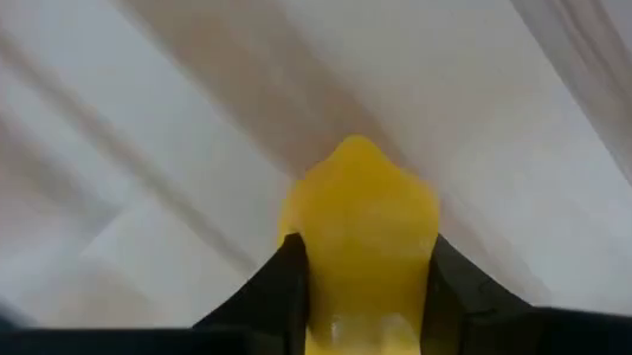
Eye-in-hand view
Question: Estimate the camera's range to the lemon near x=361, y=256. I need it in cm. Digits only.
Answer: 8.8

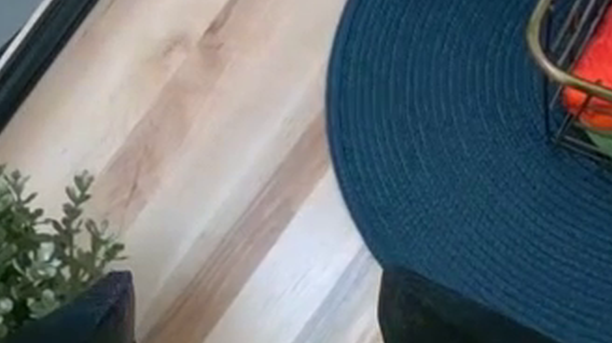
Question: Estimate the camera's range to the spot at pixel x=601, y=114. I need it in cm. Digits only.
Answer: 32.9

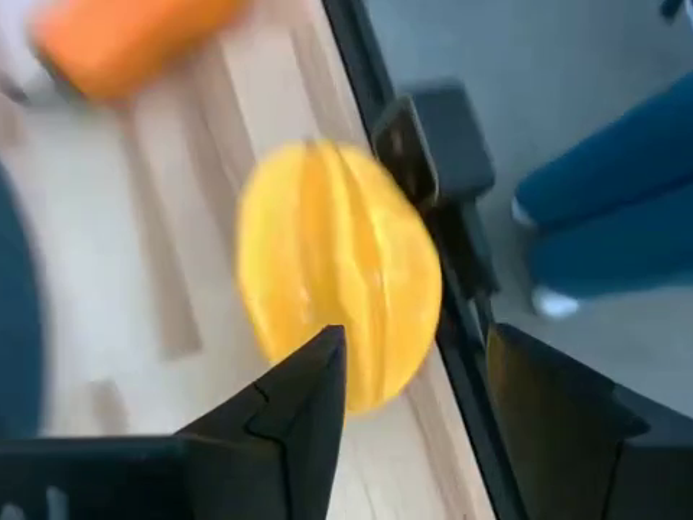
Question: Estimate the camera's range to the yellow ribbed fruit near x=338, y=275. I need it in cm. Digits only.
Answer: 15.7

